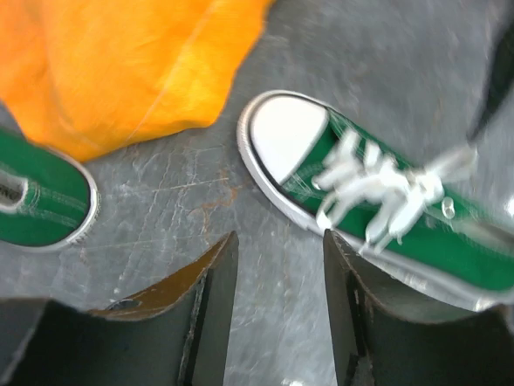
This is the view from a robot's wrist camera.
To move the green shoe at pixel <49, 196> onto the spot of the white toe cap at pixel <288, 125> by the shortest path, which way does it go in the image, left or right?
Answer:
right
If someone pokes the left side of the green shoe from the camera's perspective, does it slide closer or farther with respect to the green canvas sneaker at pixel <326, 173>?
Answer:
closer
